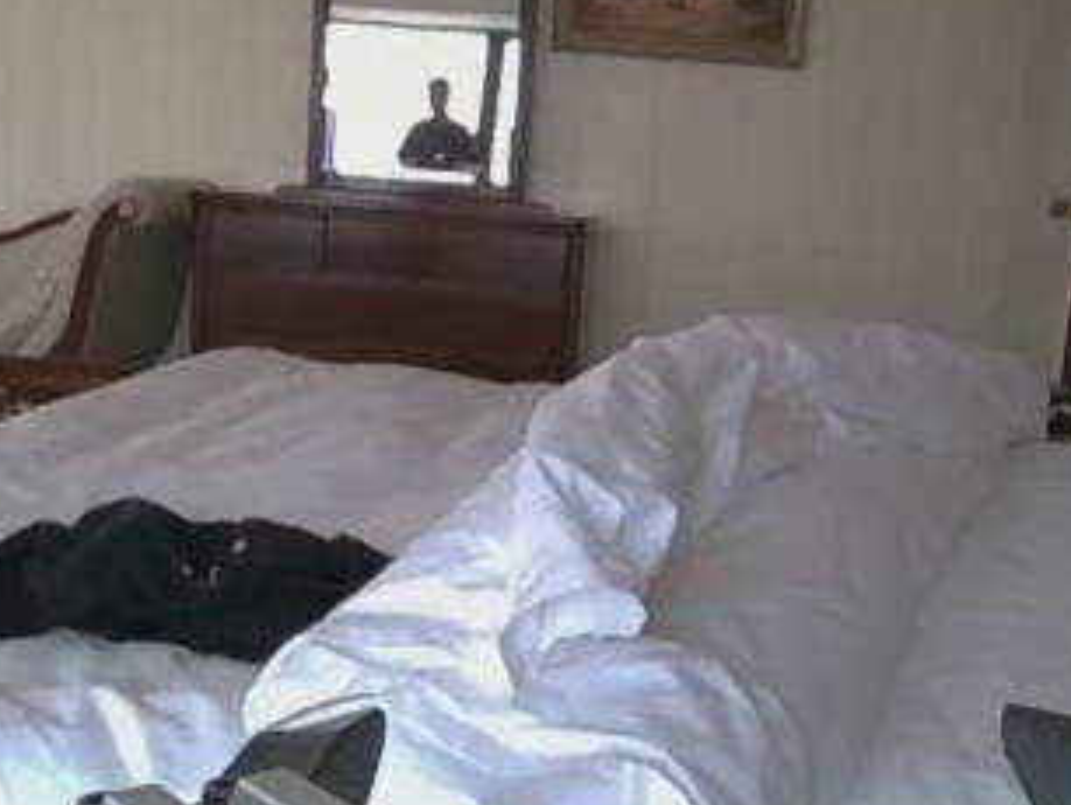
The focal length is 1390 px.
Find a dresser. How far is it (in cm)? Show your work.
Position in the image: (341, 278)
Edges: (195, 265), (578, 297)
Apparent size = √((578 - 195)² + (297 - 265)²) = 384 px
Actual size ≈ 111.0 cm
Depth = focal length × actual size / apparent size = 1390 × 111.0 / 384 = 401.8 cm
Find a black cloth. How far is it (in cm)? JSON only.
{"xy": [131, 575], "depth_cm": 112.4}
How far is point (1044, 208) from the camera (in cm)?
430.1
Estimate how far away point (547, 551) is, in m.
0.838
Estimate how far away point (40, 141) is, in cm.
438.6
